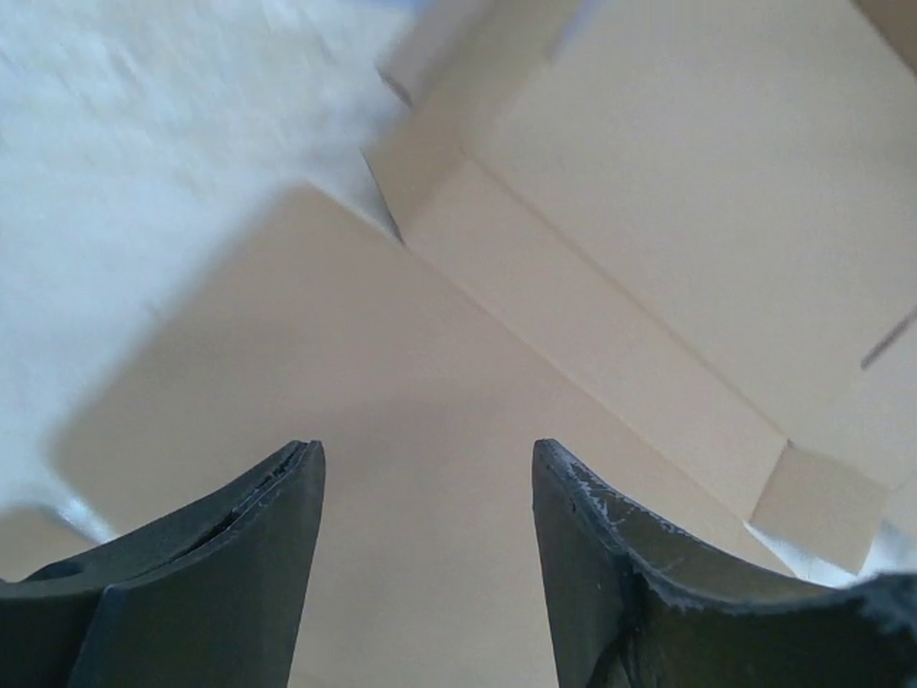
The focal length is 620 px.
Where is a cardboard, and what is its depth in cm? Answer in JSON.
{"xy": [328, 344], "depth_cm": 28.3}
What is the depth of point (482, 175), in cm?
34.3
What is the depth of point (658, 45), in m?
0.317
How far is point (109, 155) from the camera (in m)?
0.267
